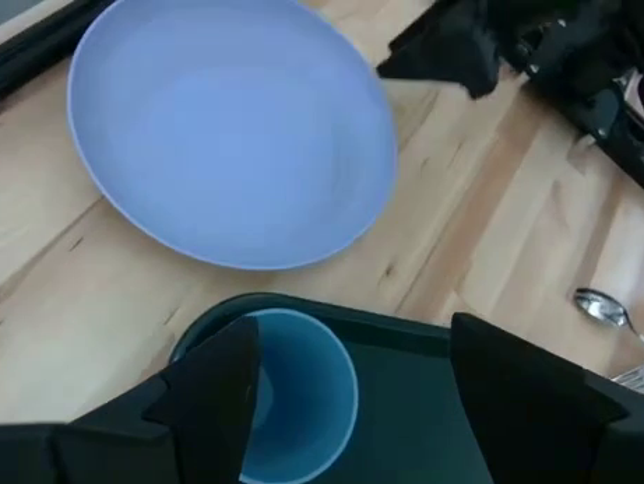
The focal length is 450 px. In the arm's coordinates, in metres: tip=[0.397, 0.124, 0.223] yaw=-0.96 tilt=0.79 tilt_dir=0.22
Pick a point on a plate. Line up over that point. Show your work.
Plate: at (232, 127)
Where the gripper would land: (207, 397)
Offset right in the image ≈ 0.001 m
Offset up in the image ≈ 0.213 m
Image right, in the arm's axes = (cos(yaw), sin(yaw)) = (cos(-0.96), sin(-0.96)) = (0.574, -0.819)
Image up, in the arm's axes = (-sin(yaw), cos(yaw)) = (0.819, 0.574)
Move = offset right · image right + offset up · image up = 0.001 · (0.574, -0.819) + 0.213 · (0.819, 0.574) = (0.175, 0.121) m
New position = tip + move = (0.397, 0.124) + (0.175, 0.121) = (0.572, 0.245) m
Length of the move = √(0.175² + 0.121²) = 0.213 m
Lined up to begin with (within 0.02 m)? 0.213 ≥ 0.02, so no
